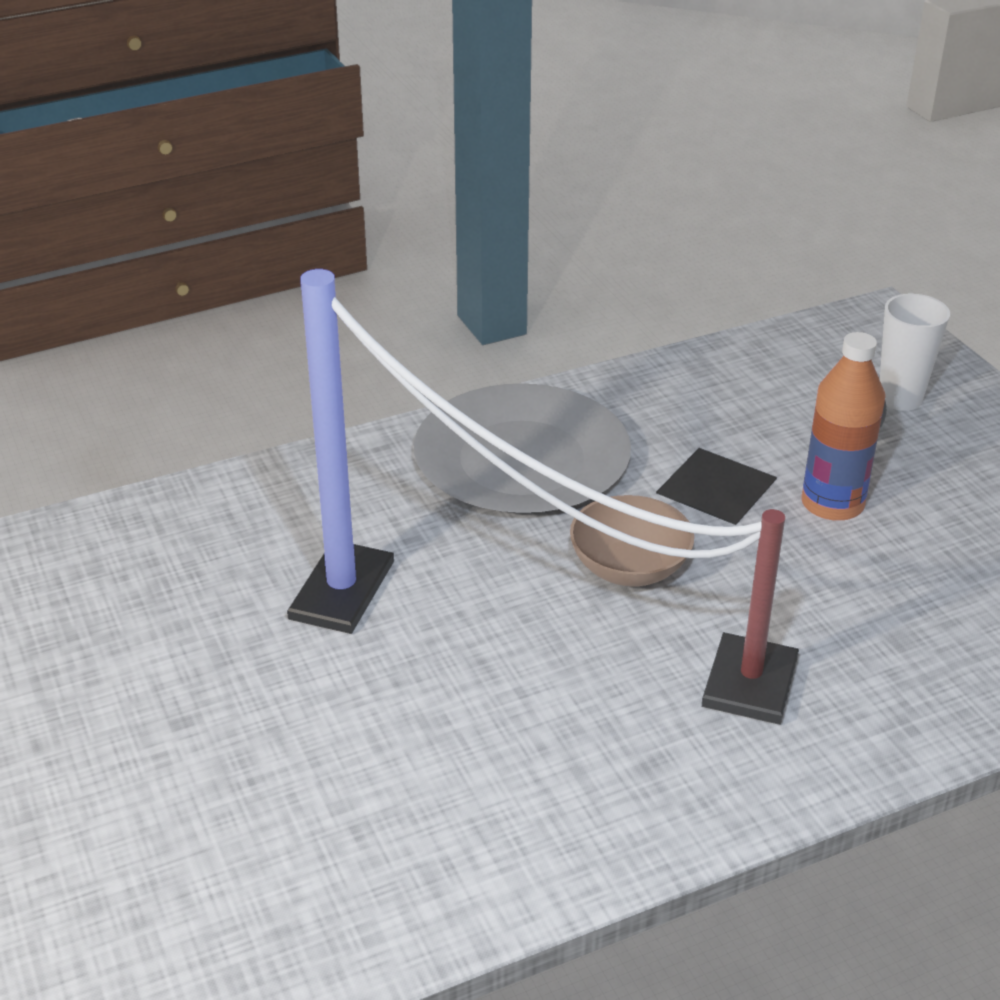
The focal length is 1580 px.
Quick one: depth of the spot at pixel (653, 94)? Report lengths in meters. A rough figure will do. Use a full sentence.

In camera coordinates, the spot at pixel (653, 94) has a depth of 4.3 m.

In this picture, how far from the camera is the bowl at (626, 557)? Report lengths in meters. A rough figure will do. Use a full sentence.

Looking through the camera, the bowl at (626, 557) is about 1.5 m away.

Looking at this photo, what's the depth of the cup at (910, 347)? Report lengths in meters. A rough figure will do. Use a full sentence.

The distance from the camera to the cup at (910, 347) is 1.7 m.

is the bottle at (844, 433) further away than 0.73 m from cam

Yes

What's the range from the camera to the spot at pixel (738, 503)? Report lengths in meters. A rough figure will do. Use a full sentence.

Measured from the camera, the spot at pixel (738, 503) is 1.6 m away.

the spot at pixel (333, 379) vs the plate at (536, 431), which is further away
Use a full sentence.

Of the pair the spot at pixel (333, 379) and the plate at (536, 431), the one farther out is the plate at (536, 431).

